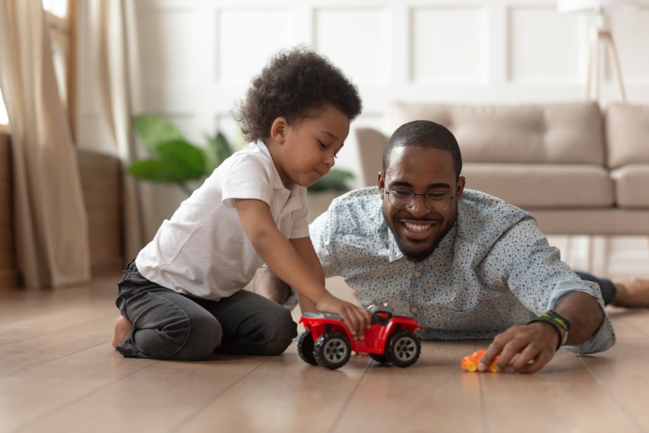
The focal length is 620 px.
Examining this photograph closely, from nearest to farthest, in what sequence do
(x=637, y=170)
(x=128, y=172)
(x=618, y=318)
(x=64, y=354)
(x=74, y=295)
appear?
(x=64, y=354) → (x=618, y=318) → (x=74, y=295) → (x=637, y=170) → (x=128, y=172)

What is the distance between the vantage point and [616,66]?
13.6 feet

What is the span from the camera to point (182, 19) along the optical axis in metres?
4.77

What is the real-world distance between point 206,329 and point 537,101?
379 centimetres

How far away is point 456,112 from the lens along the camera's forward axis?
395 centimetres

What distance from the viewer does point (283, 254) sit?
1307mm

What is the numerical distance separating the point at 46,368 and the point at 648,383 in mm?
1236

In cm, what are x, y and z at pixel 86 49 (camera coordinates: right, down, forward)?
(-166, -117, 430)

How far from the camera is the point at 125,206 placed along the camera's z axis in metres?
4.47

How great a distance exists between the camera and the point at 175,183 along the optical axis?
4355 millimetres

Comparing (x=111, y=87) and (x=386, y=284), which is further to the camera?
(x=111, y=87)

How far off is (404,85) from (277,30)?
1.06 m

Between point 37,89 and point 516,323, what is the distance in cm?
262

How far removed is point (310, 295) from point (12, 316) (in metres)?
1.38

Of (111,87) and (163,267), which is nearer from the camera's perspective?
(163,267)

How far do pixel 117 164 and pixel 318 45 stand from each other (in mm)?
1736

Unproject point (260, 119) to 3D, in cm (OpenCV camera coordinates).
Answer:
(-16, -24, 154)

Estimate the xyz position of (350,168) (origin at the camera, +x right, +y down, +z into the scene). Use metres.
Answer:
(0.20, -0.36, 4.67)

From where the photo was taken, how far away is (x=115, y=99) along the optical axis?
4375 millimetres

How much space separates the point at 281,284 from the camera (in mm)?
1906

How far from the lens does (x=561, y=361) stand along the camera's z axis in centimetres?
142

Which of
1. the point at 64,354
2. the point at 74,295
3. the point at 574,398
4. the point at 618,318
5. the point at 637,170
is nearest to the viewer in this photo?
the point at 574,398

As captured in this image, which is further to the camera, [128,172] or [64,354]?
[128,172]
